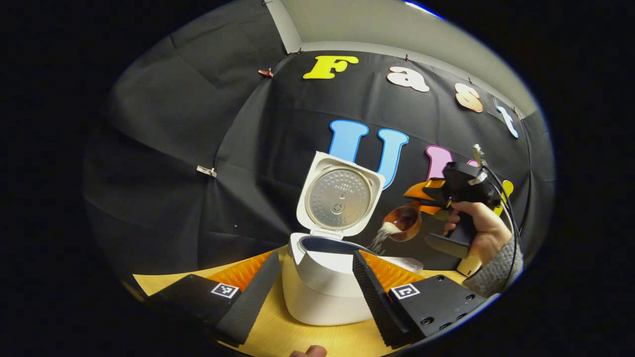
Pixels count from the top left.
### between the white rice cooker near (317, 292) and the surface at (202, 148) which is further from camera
The surface at (202, 148), I'd say.

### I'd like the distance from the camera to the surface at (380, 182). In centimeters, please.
Looks like 46.0 cm.

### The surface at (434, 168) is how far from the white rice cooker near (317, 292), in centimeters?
~64.2 cm

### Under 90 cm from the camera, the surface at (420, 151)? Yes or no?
Yes

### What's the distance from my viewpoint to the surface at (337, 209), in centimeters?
It's roughly 46.9 cm from the lens.

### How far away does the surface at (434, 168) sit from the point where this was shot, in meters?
0.520 m or so.

